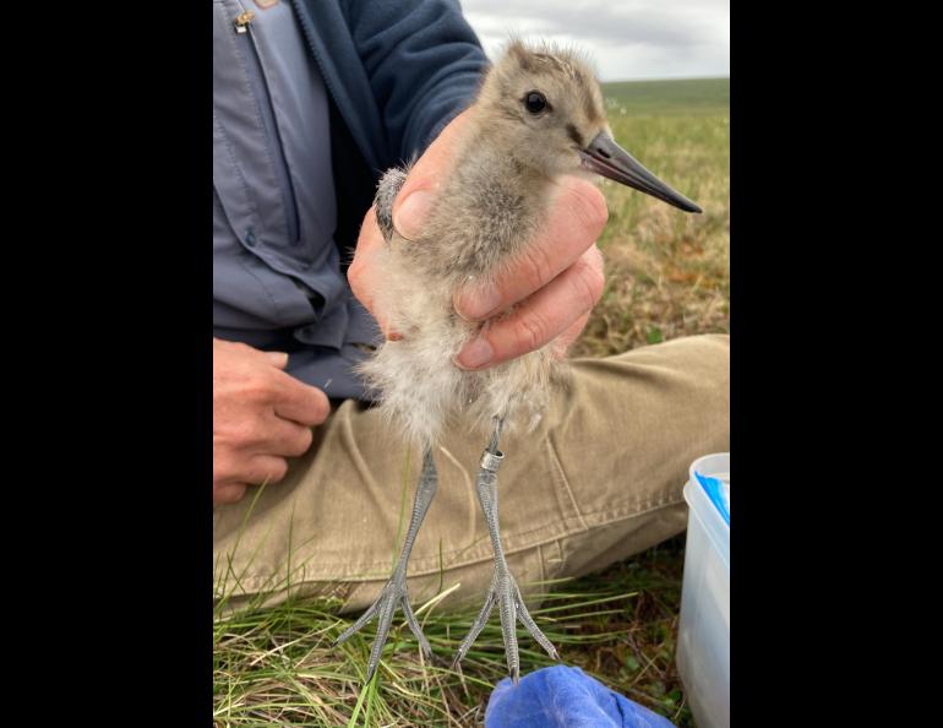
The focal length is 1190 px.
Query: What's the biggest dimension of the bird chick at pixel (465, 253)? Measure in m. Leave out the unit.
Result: 0.230
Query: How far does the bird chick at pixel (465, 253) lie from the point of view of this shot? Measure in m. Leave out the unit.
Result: 0.409
